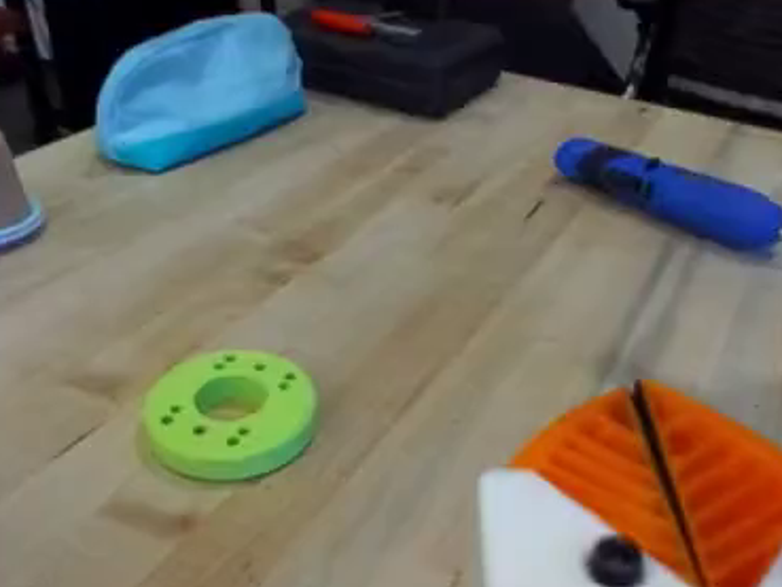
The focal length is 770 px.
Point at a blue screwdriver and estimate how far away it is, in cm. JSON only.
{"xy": [713, 208], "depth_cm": 60.2}
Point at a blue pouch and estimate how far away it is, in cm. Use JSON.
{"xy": [200, 92], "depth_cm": 67.9}
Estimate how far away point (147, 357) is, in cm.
46.0
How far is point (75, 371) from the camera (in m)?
0.445
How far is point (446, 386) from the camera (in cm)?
45.7
